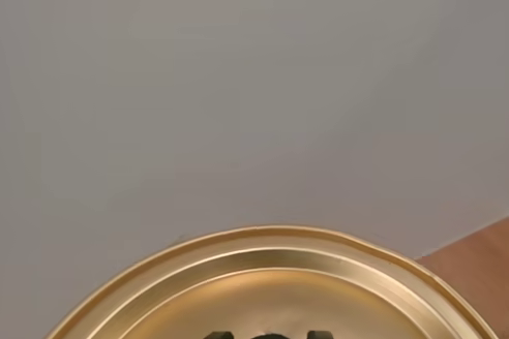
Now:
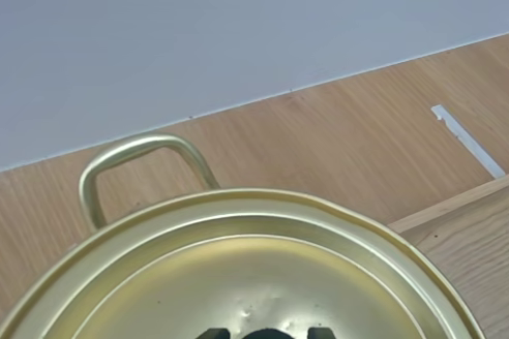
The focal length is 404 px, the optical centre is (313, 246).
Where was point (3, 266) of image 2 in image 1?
out of view
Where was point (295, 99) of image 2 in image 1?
hidden
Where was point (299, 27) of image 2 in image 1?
hidden
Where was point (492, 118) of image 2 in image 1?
[489, 295]
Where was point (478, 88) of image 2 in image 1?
[478, 272]
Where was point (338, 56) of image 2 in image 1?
hidden
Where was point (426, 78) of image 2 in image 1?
[439, 270]
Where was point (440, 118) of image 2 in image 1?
hidden
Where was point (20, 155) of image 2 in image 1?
out of view
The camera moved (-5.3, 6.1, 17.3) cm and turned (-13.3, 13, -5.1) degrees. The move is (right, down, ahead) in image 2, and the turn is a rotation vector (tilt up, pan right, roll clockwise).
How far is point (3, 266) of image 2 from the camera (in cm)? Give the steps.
Same point in image 1: out of view, so can't triangulate
Depth ≈ 20.6 cm
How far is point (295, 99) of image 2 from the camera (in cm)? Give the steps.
Same point in image 1: hidden, so can't triangulate
Depth ≈ 29.6 cm
